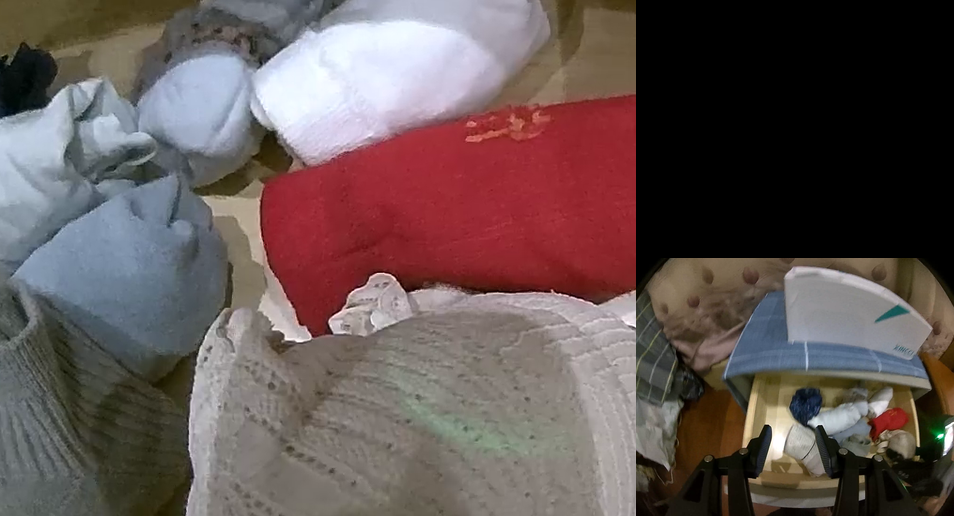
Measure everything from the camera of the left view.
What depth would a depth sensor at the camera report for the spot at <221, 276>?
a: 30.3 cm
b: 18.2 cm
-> b
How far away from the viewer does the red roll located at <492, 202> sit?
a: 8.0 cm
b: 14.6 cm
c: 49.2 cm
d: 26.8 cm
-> b
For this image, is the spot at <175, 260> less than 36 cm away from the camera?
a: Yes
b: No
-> a
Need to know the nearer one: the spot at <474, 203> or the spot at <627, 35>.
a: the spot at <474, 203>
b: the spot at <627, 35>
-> a
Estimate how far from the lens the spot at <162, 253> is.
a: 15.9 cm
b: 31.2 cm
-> a
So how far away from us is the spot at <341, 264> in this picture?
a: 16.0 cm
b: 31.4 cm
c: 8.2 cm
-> a
